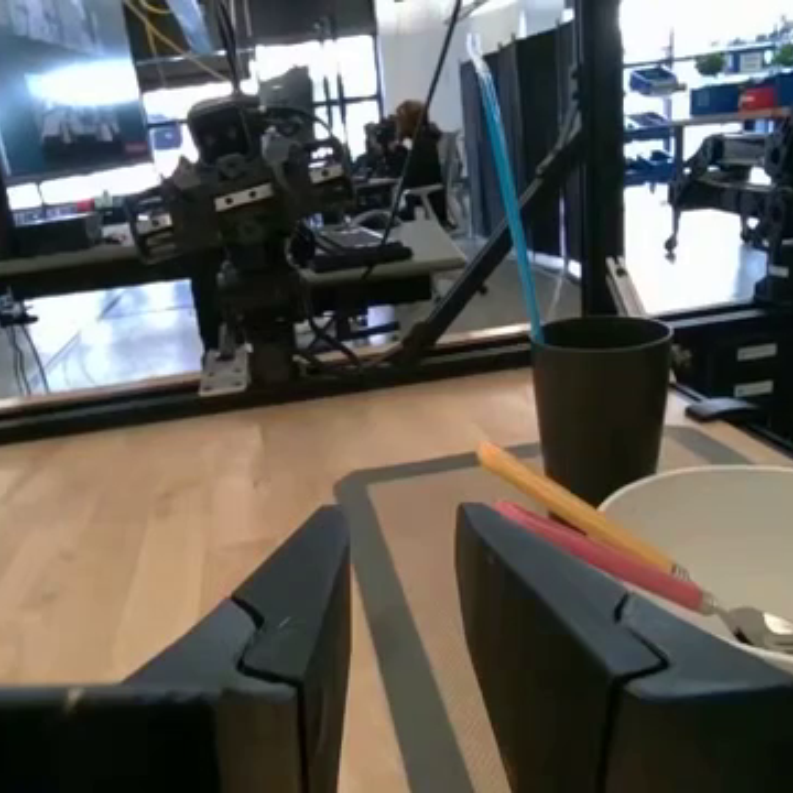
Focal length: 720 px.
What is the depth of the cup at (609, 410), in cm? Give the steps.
Physical size ≈ 6.6 cm
Edges: (538, 410), (664, 410)
Size in the image = 664 − 538 = 126 px
Distance = focal length × physical size ÷ size in the image = 720 × 6.6 ÷ 126 = 37.7 cm
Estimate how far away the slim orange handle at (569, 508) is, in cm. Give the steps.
Physical size ≈ 9.0 cm
Edges: (478, 448), (666, 572)
Size in the image = √((666 − 478)² + (572 − 448)²) = 225 px
Distance = focal length × physical size ÷ size in the image = 720 × 9.0 ÷ 225 = 28.8 cm
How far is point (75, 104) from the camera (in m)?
1.330
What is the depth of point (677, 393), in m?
0.651
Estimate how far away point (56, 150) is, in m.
1.231
